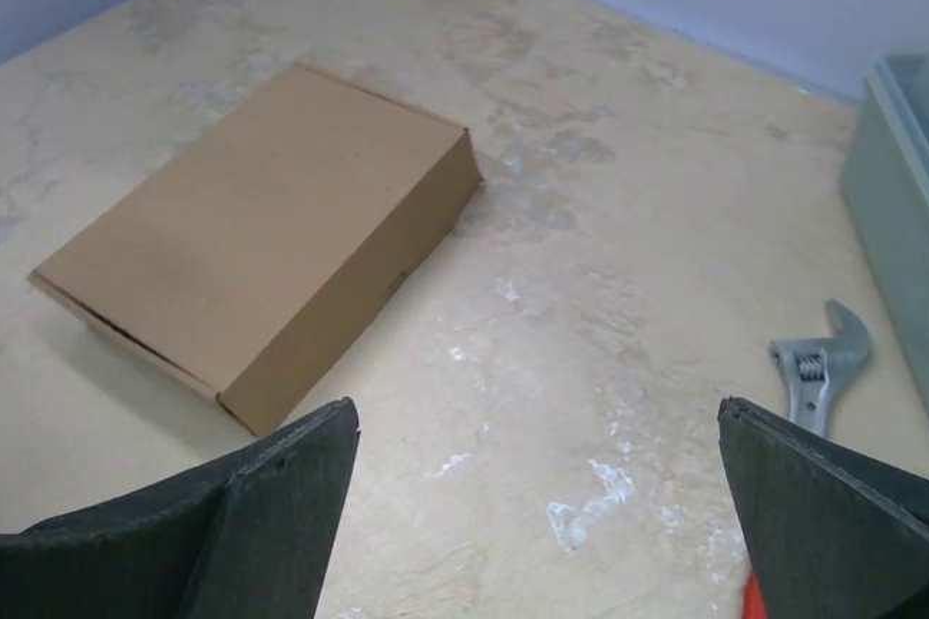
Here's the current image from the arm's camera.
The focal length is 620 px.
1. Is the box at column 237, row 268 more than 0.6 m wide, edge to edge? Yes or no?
No.
